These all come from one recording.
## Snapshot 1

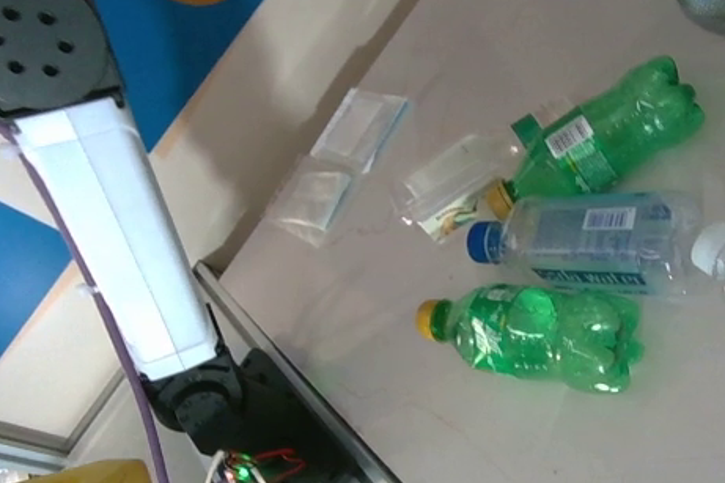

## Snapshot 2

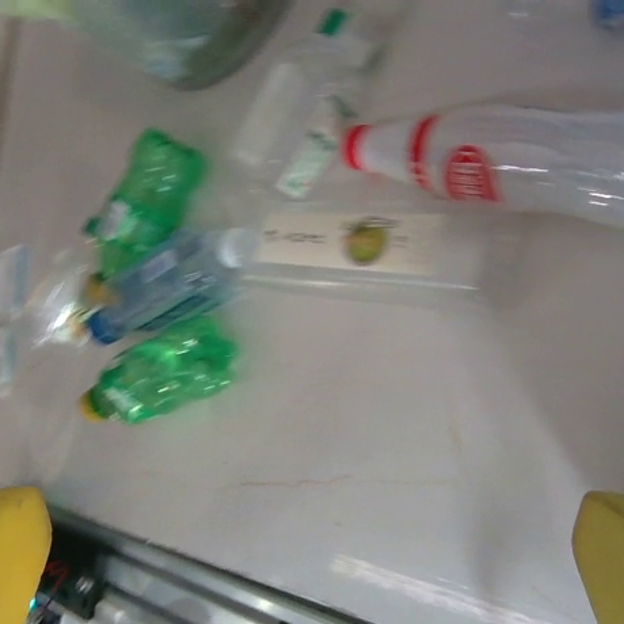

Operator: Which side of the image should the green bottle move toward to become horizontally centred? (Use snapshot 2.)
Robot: right
